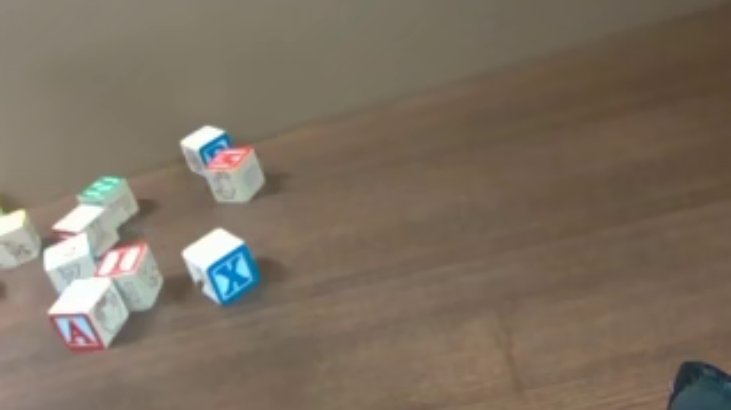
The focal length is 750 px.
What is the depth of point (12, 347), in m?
0.464
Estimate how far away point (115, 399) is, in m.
0.392
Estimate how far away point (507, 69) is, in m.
0.621
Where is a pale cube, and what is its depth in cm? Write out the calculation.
Location: (88, 312)
Opposite edges: (69, 285), (109, 344)
Size in the image = sqrt((109 - 69)^2 + (344 - 285)^2) = 71 px
True size ≈ 4.2 cm
Depth = focal length * true size / size in the image = 750 * 4.2 / 71 = 44.4 cm
